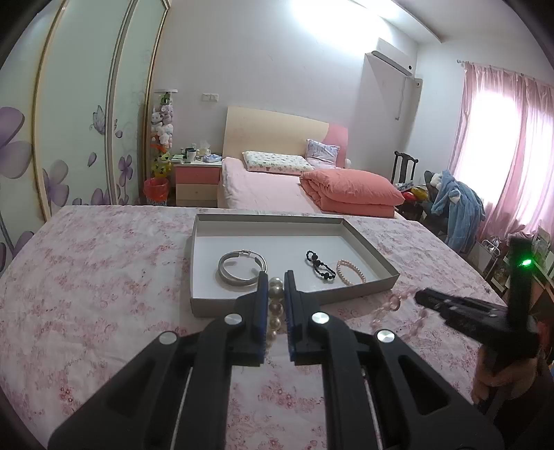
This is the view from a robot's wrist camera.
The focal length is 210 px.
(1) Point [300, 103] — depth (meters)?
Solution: 2.12 m
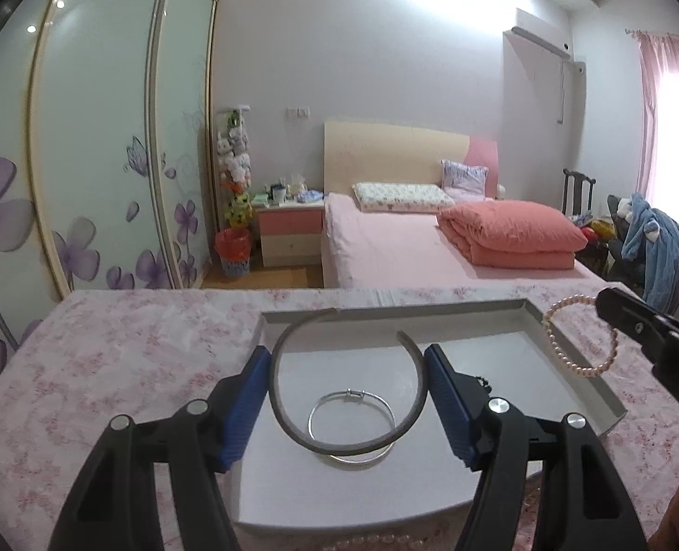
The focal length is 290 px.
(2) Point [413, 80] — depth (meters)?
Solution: 1.80 m
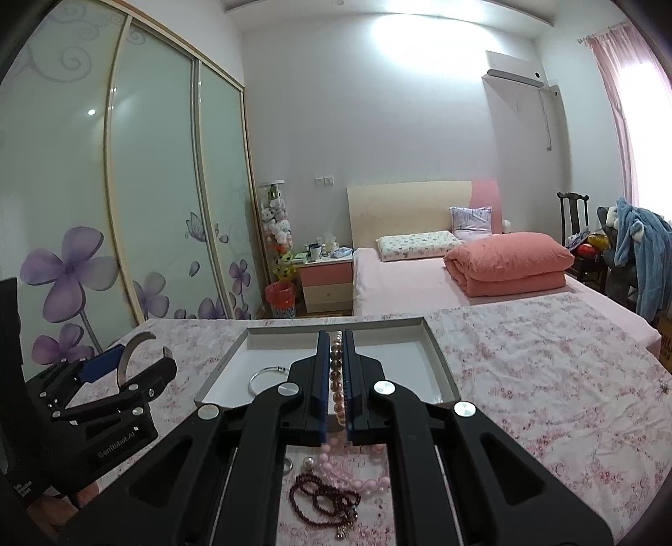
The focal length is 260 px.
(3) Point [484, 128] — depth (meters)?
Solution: 1.96 m
